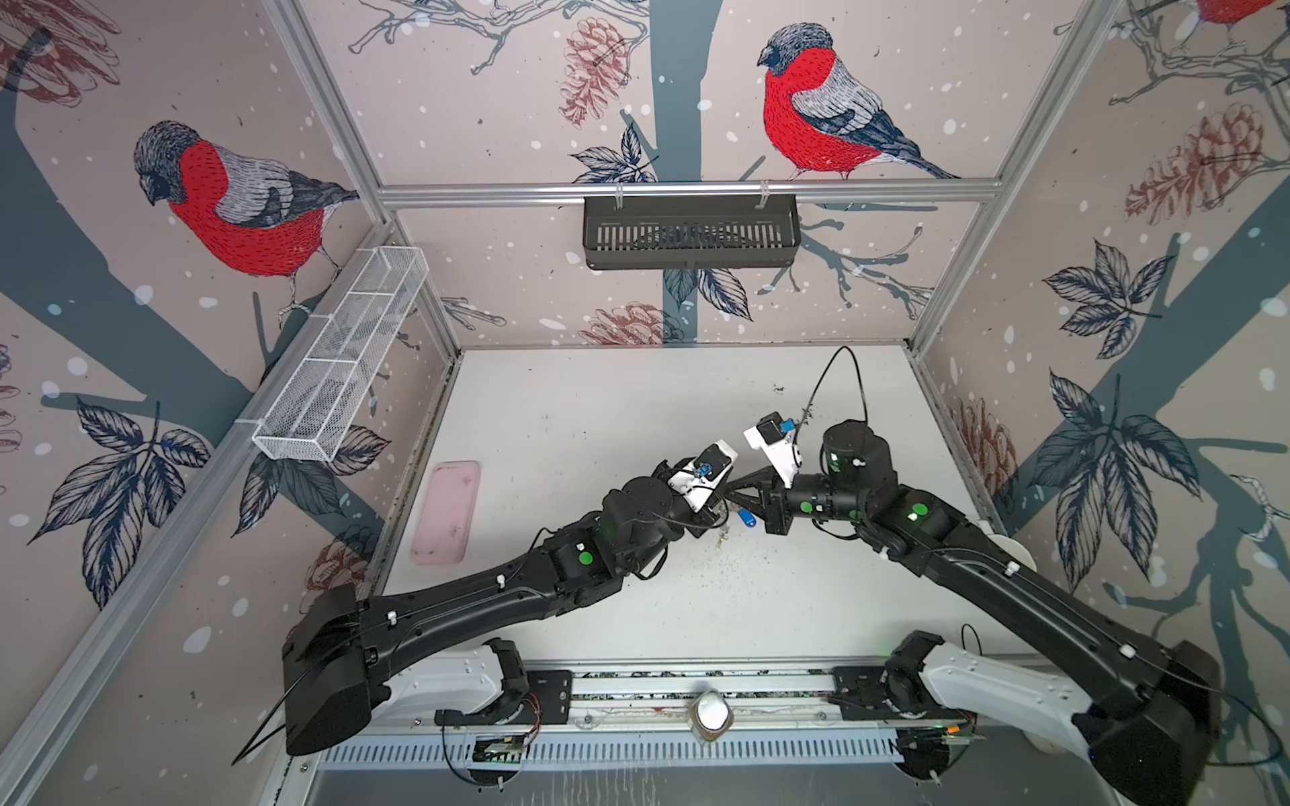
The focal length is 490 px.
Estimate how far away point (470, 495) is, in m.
0.965
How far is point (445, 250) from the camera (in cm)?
109.7
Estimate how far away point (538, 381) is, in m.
1.197
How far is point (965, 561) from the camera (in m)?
0.491
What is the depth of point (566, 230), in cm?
104.9
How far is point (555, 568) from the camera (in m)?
0.524
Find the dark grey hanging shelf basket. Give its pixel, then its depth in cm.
(620, 233), 97.3 cm
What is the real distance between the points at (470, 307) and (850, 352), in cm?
97.1
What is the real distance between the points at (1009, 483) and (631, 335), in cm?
88.9
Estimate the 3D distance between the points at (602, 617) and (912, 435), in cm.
75.8
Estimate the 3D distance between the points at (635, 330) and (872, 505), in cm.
82.3
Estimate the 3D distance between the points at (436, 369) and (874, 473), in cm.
110.4
